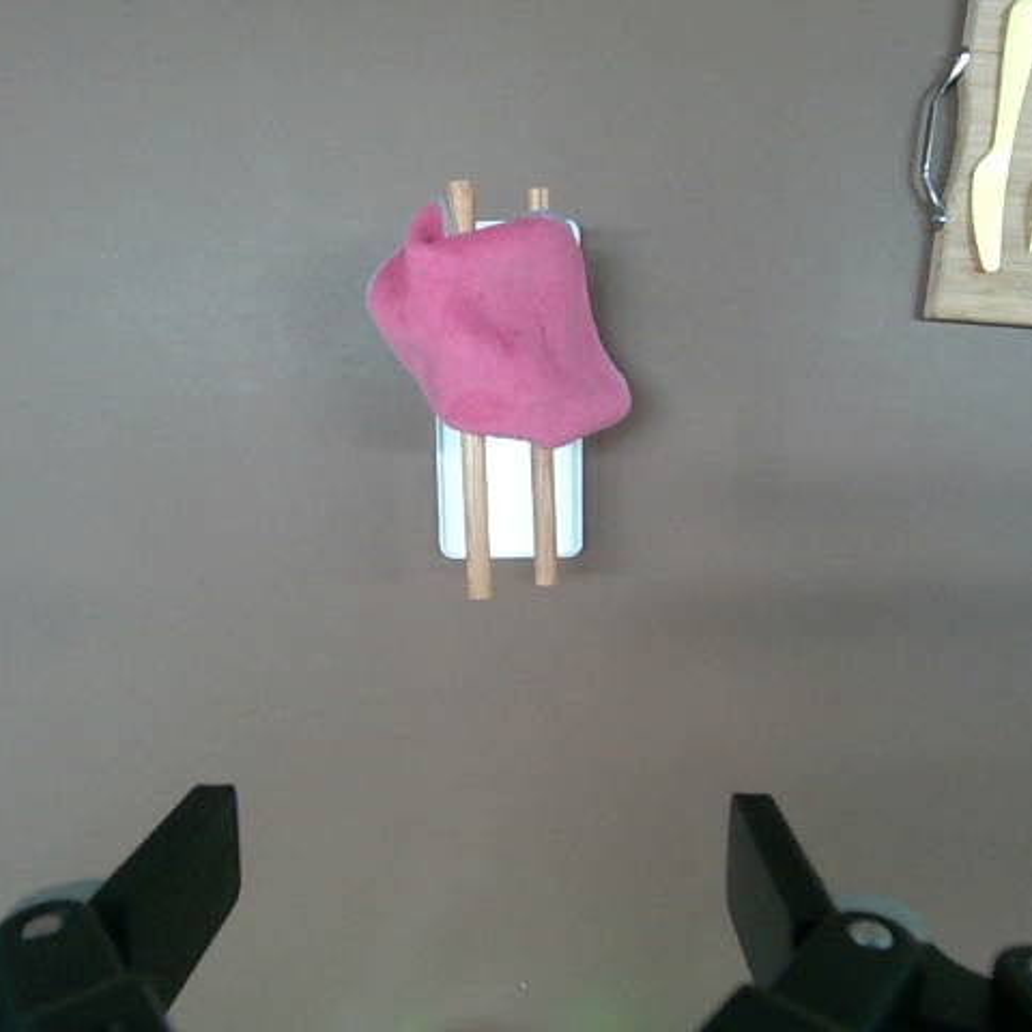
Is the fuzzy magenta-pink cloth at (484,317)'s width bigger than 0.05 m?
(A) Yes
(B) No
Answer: A
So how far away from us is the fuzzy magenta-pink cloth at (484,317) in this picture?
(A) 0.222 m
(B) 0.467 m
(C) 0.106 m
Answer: B
